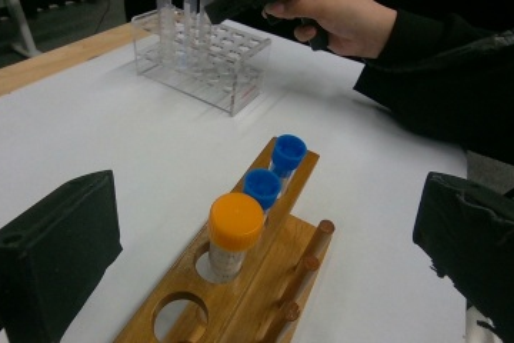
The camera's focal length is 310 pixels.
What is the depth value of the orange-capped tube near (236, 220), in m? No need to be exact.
Somewhere near 0.12 meters.

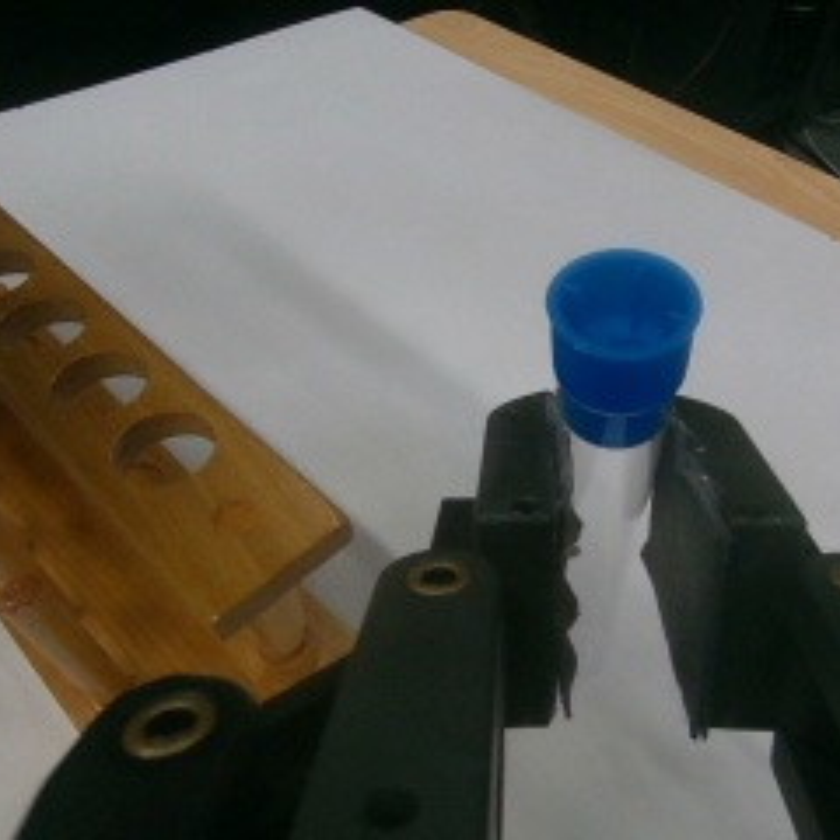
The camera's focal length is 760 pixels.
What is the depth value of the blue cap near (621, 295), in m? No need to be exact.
Somewhere near 0.07 meters.

